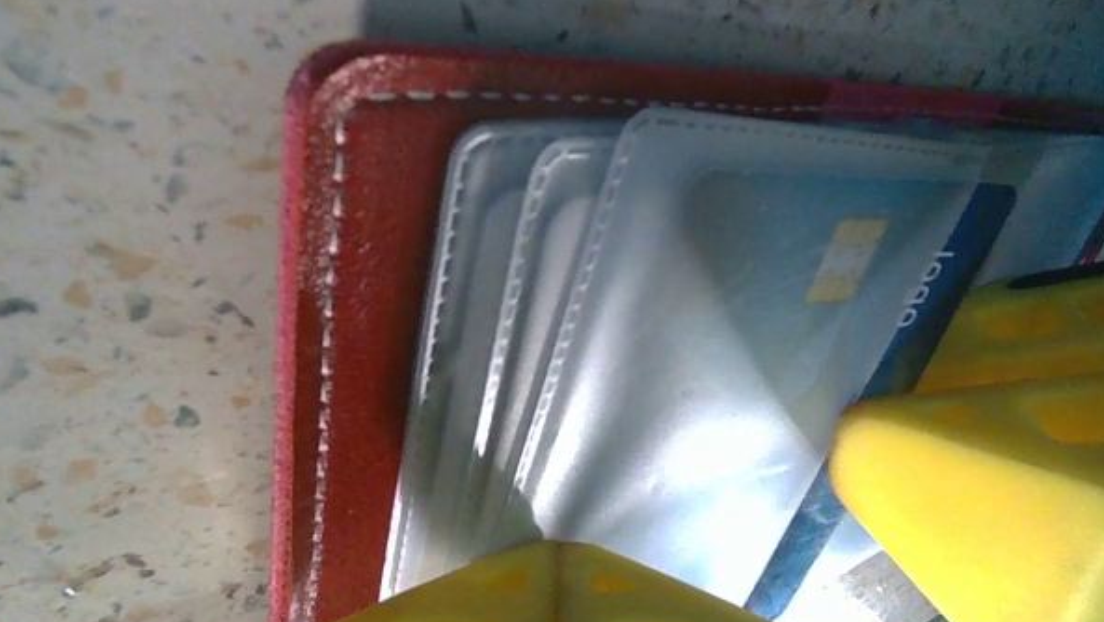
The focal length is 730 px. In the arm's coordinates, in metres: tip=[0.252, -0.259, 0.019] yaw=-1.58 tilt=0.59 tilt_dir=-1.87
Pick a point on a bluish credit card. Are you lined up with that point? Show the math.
Bluish credit card: at (924, 295)
Spot straight below the gripper: (515, 525)
Error right in the picture: about 0.063 m
Error up in the picture: about 0.024 m
Picture right, in the arm's axes = (cos(yaw), sin(yaw)) = (cos(-1.58), sin(-1.58)) = (-0.009, -1.000)
Picture up, in the arm's axes = (-sin(yaw), cos(yaw)) = (1.000, -0.009)
Move = error right * picture right + error up * picture up = 0.063 * (-0.009, -1.000) + 0.024 * (1.000, -0.009) = (0.023, -0.063) m
New position = tip + move = (0.252, -0.259) + (0.023, -0.063) = (0.275, -0.322) m
Length of the move = sqrt(0.023^2 + (-0.063)^2) = 0.067 m
Lined up (within 0.02 m)? 0.067 >= 0.02, so no
